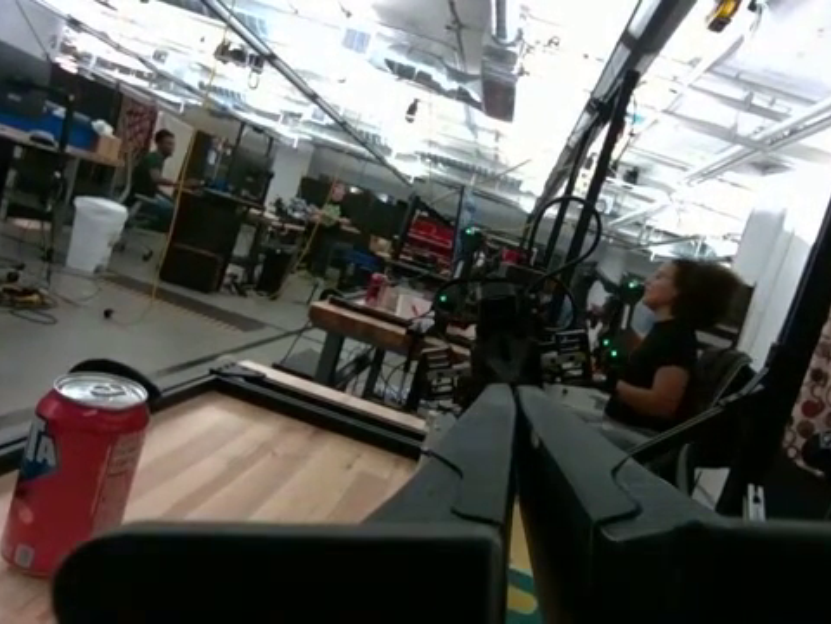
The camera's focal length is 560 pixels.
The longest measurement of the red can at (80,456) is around 0.13 metres.
